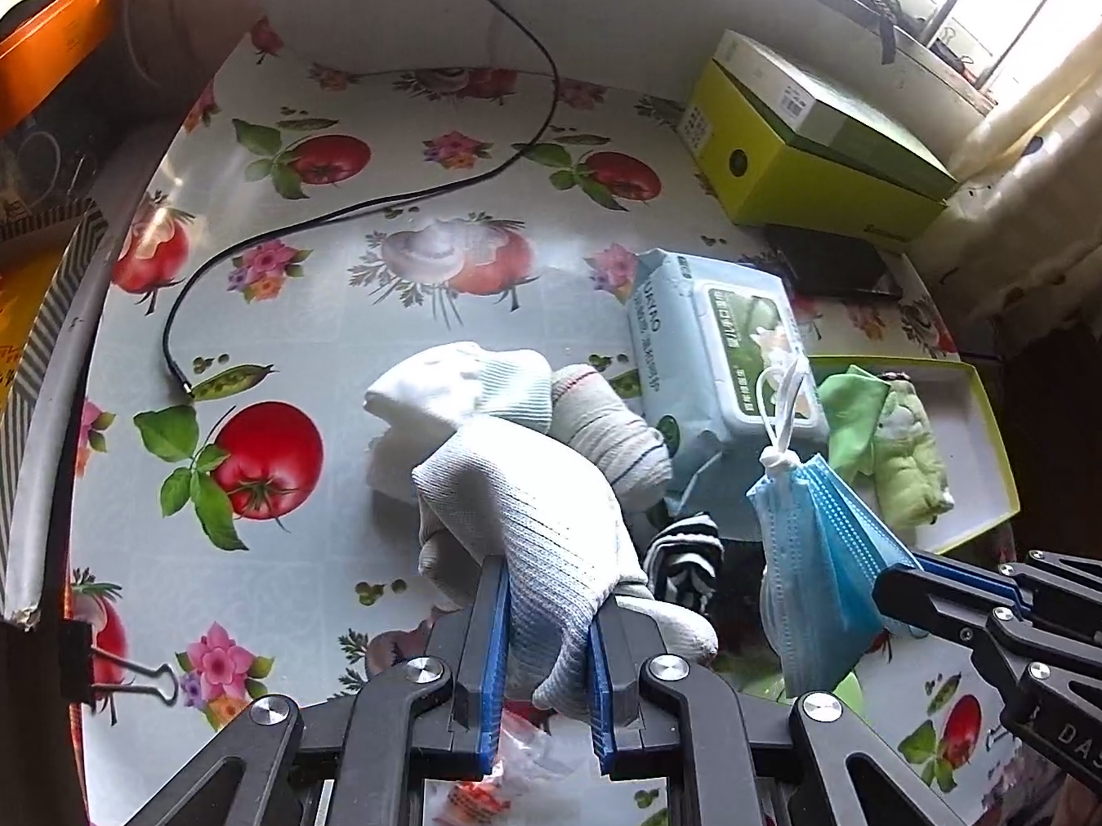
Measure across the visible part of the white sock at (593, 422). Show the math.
Actual span ≈ 8.0 cm
Edge pixels: (551, 380), (664, 494)
Span in pixels = √((664 - 551)² + (494 - 380)²) = 161 px
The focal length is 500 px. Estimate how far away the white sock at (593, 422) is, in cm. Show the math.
Depth = focal length × actual span / span in pixels = 500 × 8.0 / 161 = 24.8 cm
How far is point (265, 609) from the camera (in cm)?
21.8
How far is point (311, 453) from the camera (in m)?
0.251
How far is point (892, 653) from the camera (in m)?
0.269
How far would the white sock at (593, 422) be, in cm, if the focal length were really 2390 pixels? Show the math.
Depth = focal length × actual span / span in pixels = 2390 × 8.0 / 161 = 118.8 cm
